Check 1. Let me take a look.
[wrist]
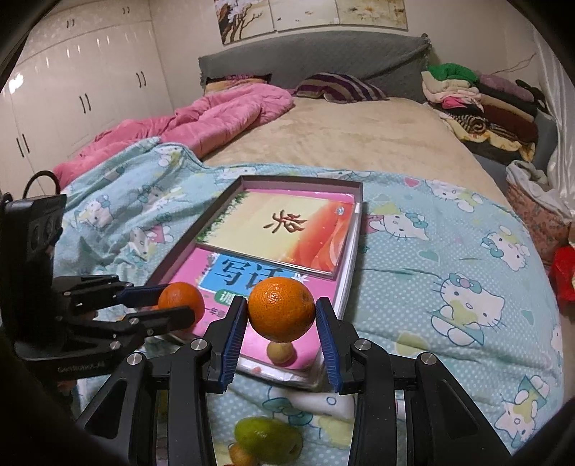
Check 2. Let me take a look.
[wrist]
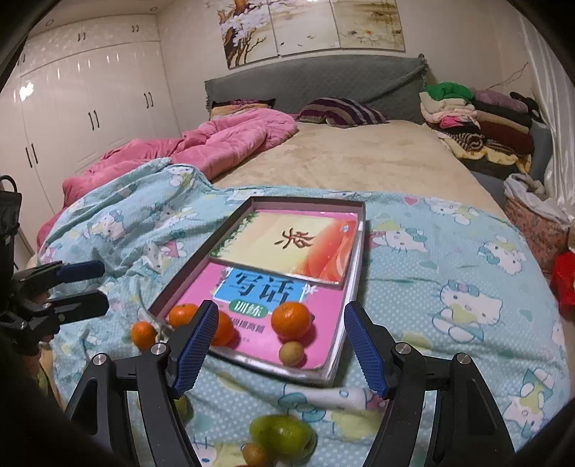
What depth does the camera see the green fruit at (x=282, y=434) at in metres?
0.118 m
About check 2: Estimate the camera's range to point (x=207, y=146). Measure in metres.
0.702 m
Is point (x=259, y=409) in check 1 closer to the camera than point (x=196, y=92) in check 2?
Yes
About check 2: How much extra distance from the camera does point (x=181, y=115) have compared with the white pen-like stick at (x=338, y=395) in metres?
2.161 m
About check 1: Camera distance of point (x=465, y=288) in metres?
0.190 m
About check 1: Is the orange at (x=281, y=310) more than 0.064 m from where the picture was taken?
Yes
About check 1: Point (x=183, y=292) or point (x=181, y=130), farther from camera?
Point (x=181, y=130)
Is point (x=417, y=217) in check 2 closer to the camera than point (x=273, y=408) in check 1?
No
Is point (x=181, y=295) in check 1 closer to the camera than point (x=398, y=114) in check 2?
Yes
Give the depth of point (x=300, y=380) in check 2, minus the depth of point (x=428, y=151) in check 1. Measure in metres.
-0.326 m
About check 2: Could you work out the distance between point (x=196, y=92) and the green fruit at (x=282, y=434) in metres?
2.959 m
